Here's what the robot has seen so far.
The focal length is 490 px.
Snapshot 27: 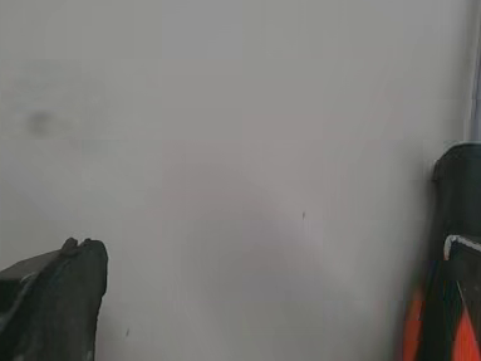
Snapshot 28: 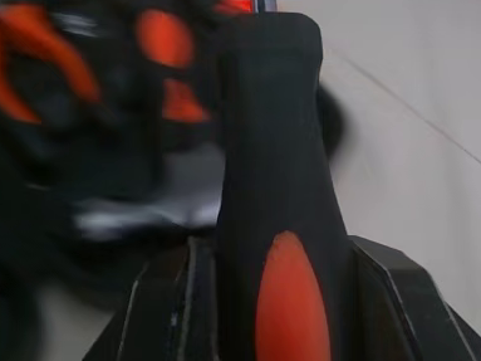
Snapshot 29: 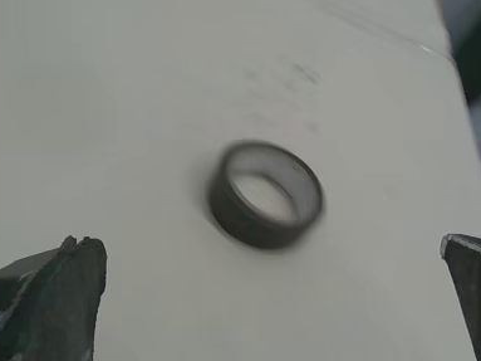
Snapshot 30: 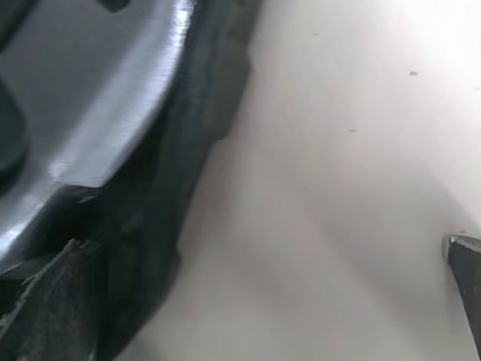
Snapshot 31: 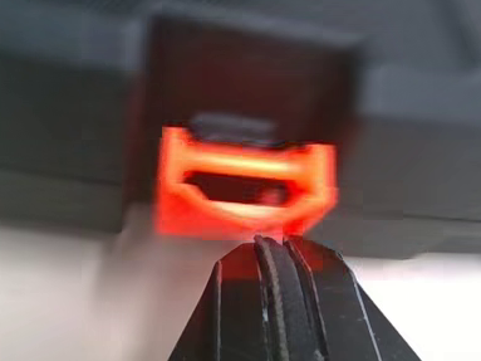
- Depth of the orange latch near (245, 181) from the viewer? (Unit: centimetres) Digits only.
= 8.8
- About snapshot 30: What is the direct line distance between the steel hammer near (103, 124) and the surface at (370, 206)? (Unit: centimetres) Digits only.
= 5.6
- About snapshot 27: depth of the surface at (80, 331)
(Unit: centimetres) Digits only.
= 8.1
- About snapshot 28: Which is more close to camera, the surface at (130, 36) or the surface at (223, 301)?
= surface at (223, 301)
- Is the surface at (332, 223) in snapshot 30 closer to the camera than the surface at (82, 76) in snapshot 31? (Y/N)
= N
